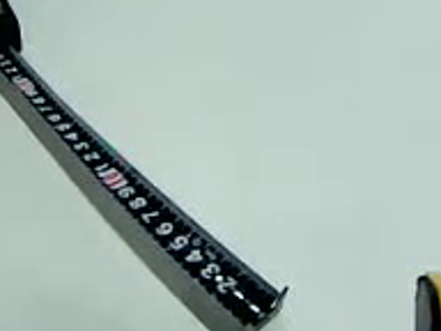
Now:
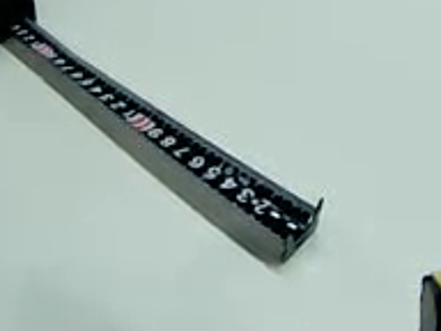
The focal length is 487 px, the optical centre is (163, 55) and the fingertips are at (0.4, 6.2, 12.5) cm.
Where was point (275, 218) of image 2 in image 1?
[238, 298]
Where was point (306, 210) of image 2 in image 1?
[271, 294]
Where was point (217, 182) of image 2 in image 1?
[182, 254]
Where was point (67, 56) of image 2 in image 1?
[47, 94]
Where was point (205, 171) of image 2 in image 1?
[172, 240]
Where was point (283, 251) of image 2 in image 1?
out of view
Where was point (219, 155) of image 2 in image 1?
[188, 223]
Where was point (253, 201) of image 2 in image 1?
[218, 277]
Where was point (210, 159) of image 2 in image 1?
[178, 227]
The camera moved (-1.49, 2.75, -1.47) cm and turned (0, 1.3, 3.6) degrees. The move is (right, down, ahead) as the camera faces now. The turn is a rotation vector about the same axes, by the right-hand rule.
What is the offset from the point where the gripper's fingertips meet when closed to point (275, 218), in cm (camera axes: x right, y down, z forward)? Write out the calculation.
Same point in image 1: (238, 298)
Lens distortion: too large to triangulate
Estimated depth ≈ 19.2 cm
Right of the camera ≈ 4.7 cm
Down from the camera ≈ 6.8 cm
From the fingertips = (right, down, depth) - fingertips = (4.7, 6.8, 19.2) - (0.4, 6.2, 12.5) = (4.3, 0.6, 6.7) cm
Between the fingers? no
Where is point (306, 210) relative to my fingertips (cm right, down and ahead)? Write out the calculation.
Same point in image 1: (271, 294)
Lens distortion: too large to triangulate
Estimated depth ≈ 19.2 cm
Right of the camera ≈ 6.0 cm
Down from the camera ≈ 6.5 cm
From the fingertips = (right, down, depth) - fingertips = (6.0, 6.5, 19.2) - (0.4, 6.2, 12.5) = (5.6, 0.3, 6.7) cm
Between the fingers? no
